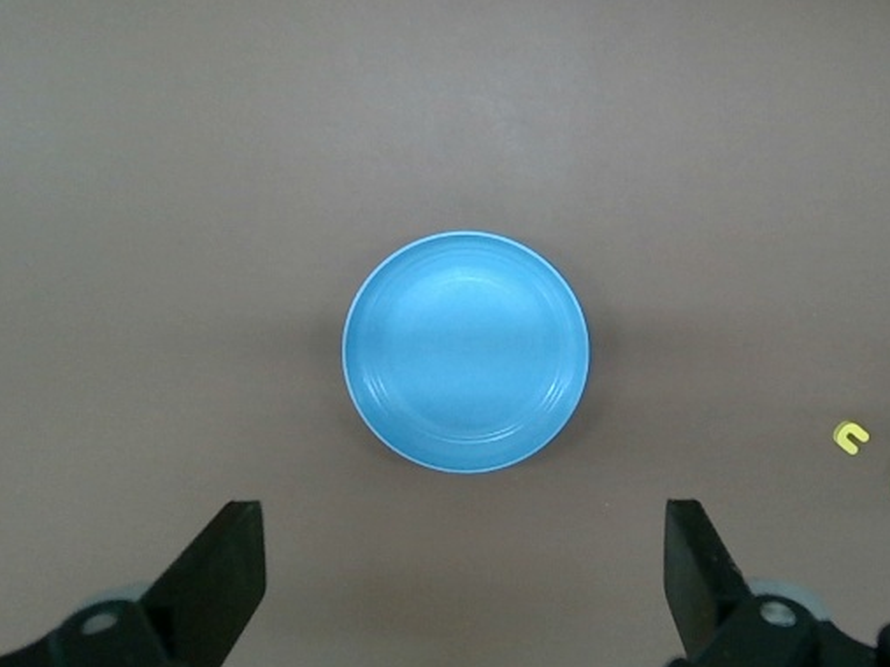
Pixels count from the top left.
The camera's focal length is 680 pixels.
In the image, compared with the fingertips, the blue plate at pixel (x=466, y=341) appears higher.
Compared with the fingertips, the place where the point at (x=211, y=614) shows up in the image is lower.
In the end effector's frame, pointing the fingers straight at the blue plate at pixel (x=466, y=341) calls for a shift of 2.6 cm left and 4.2 cm down.
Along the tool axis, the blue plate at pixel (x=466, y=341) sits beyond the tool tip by 39.7 cm.
